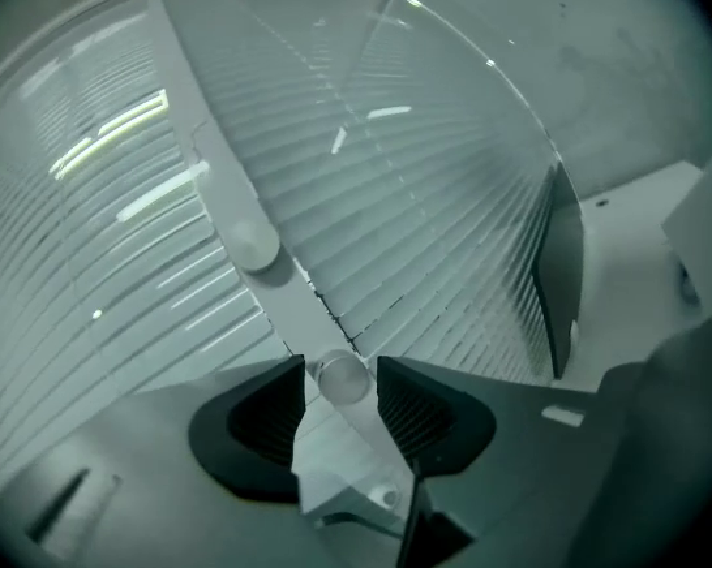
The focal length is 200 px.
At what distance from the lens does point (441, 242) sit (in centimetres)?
20.6

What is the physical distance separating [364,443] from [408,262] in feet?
0.541

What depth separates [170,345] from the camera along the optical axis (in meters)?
0.102

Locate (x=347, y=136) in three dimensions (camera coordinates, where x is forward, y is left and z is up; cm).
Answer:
(17.4, 0.7, 15.6)

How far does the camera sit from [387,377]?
9.2 cm

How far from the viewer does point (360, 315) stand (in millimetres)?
162

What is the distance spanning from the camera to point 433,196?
21.1 cm

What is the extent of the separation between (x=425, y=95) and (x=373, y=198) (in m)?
0.273

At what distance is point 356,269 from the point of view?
16.4 centimetres

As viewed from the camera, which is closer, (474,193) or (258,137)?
(258,137)

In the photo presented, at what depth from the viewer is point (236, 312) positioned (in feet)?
0.403

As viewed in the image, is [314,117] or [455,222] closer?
[314,117]

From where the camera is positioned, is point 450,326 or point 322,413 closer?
point 322,413

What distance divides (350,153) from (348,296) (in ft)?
0.468

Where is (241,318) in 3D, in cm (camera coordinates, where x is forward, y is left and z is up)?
(12.4, 7.8, -2.5)

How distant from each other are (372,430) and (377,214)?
0.188 metres

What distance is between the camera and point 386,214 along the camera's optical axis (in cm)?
18.2
